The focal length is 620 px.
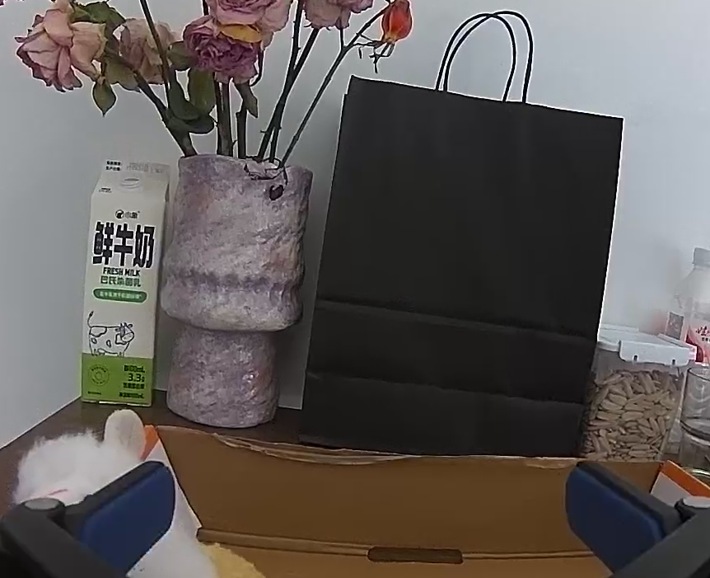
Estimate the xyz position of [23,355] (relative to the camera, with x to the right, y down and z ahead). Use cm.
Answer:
(-39.9, 7.6, 66.1)

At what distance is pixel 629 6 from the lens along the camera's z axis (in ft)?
1.980

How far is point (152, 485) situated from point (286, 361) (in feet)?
1.585

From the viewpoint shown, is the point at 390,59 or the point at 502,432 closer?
the point at 502,432

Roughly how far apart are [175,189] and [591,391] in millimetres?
443

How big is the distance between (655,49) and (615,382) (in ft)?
1.255

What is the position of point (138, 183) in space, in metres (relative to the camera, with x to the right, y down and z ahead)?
(-0.205, -0.101, 0.556)

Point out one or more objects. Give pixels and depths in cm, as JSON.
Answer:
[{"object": "white plush toy", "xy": [72, 464], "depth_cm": 17.0}]

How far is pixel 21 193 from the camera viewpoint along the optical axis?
25.38 inches

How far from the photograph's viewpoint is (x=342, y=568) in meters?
0.334

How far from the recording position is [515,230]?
0.526m

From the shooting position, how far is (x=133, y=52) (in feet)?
1.710

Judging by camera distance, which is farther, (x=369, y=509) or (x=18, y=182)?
(x=18, y=182)

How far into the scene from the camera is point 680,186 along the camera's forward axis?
0.622 meters

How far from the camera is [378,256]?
531 millimetres

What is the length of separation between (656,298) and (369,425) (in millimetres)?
358

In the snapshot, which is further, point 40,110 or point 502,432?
point 40,110

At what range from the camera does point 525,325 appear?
0.529 metres
